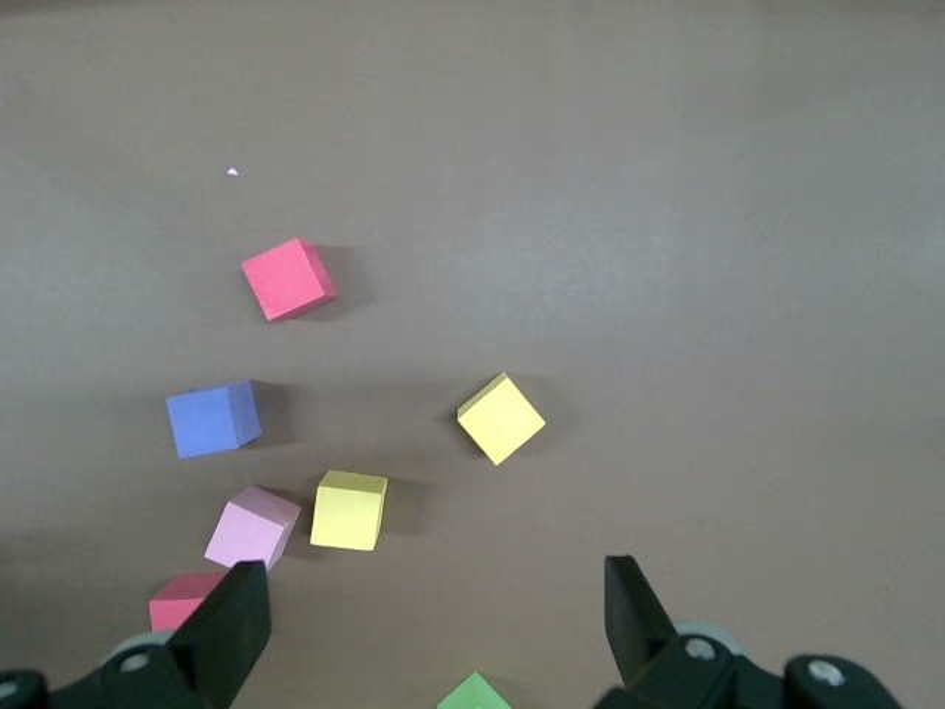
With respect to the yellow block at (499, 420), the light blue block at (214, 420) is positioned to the left in the frame.
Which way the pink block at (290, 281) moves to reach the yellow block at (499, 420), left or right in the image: right.
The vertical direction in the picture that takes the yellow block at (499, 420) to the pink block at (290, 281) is up.
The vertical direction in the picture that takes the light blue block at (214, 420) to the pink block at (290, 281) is up.
